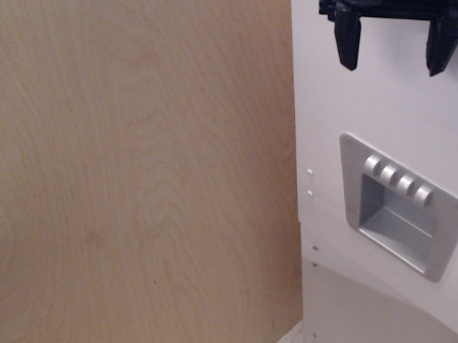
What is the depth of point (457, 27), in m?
0.383
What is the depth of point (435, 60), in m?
0.405
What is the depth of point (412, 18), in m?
0.393
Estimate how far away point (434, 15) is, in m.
0.389
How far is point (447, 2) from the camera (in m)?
0.386
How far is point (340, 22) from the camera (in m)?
0.390
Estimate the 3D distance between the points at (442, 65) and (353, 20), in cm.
6.8
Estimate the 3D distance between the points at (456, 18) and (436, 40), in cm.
2.1
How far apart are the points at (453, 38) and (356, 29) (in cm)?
6.1
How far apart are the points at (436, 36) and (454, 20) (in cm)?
2.0
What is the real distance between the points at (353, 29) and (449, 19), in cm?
5.9
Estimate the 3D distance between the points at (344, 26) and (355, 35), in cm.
0.9
